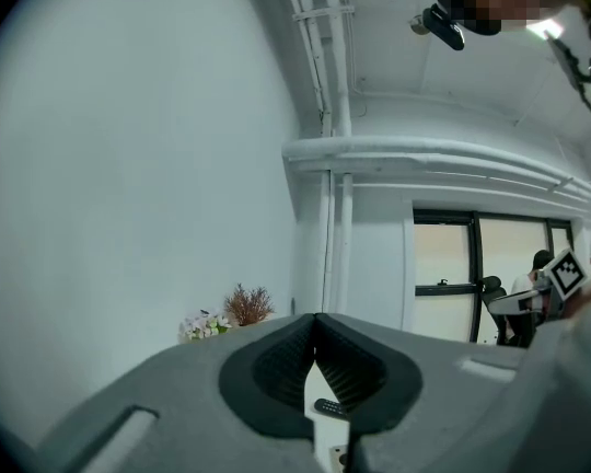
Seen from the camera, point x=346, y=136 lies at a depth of 109 cm.
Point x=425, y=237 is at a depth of 147 cm.
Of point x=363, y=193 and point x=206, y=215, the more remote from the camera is point x=363, y=193.
